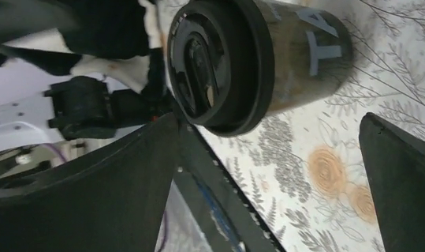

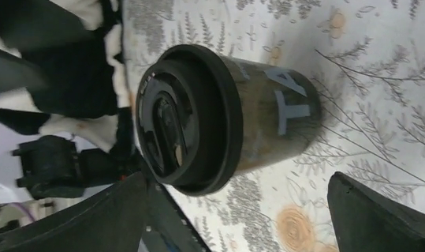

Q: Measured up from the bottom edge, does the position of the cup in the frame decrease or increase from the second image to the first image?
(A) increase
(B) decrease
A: A
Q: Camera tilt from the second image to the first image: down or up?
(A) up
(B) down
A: B
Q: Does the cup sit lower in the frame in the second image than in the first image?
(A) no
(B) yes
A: B
